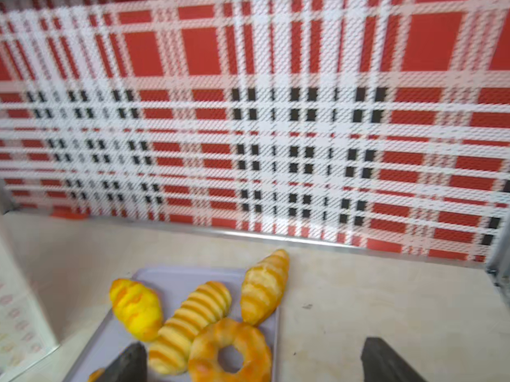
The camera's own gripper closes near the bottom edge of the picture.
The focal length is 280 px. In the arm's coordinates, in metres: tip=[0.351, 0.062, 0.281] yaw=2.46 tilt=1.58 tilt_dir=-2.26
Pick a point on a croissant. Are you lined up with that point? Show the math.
Croissant: pixel (263, 284)
Going straight down, the gripper lands: below the picture
Gap right in the picture ≈ 0.012 m
Gap up in the picture ≈ 0.261 m
Picture right, in the arm's axes = (cos(yaw), sin(yaw)) = (cos(2.46), sin(2.46)) = (-0.777, 0.630)
Picture up, in the arm's axes = (-sin(yaw), cos(yaw)) = (-0.630, -0.777)
Move = gap right * picture right + gap up * picture up = 0.012 * (-0.777, 0.630) + 0.261 * (-0.630, -0.777) = (-0.174, -0.195) m
New position = tip + move = (0.351, 0.062) + (-0.174, -0.195) = (0.177, -0.133) m
Distance to move = sqrt((-0.174)^2 + (-0.195)^2) = 0.261 m
Lined up (within 0.02 m)? 0.261 >= 0.02, so no
